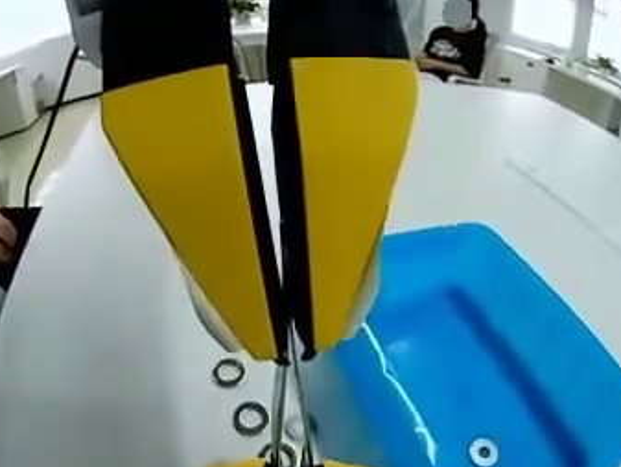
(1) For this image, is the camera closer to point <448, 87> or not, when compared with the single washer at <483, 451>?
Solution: No
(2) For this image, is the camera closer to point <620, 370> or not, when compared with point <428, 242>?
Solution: Yes
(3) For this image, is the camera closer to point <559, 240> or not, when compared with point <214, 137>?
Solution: No
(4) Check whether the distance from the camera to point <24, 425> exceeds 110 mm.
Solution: Yes
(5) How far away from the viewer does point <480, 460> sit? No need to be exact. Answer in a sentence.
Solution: The camera is 153 mm from point <480, 460>.
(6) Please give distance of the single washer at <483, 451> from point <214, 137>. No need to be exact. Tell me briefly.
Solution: Looks like 188 mm.
